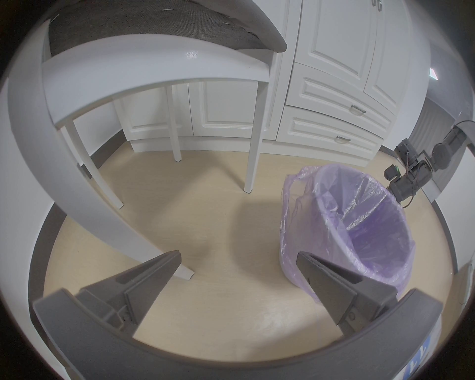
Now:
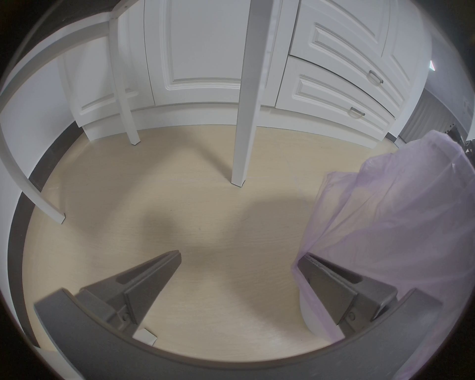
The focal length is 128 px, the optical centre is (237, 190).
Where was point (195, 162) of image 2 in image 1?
[222, 177]
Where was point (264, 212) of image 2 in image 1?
[261, 207]
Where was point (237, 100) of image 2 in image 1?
[250, 136]
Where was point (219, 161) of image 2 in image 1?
[237, 177]
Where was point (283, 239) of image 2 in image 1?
[271, 222]
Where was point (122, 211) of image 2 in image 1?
[177, 202]
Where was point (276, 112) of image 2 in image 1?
[277, 143]
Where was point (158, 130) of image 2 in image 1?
[194, 152]
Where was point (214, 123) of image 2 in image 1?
[233, 150]
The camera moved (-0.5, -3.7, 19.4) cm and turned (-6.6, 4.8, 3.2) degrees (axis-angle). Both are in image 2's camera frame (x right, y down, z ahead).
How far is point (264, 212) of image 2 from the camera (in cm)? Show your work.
In image 1: (261, 207)
Lens distortion: small
With the camera's turn undone = (261, 207) rotated by (6.6, -4.8, -3.2) degrees = (250, 191)
Shift in y = 191 - 212 = -21 px
Pixels from centre = 191 - 190 = 1 px
Depth = (focal length * move down - pixels from centre * move ahead) / shift = (128 * (-3.7) - 1 * 19.4) / (-21) = (-473.6 - 19.4) / (-21) = -493 / (-21) = 23.5 cm
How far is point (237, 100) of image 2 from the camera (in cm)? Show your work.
In image 1: (250, 136)
Lens distortion: too large to triangulate
Depth ≈ 36.1 cm
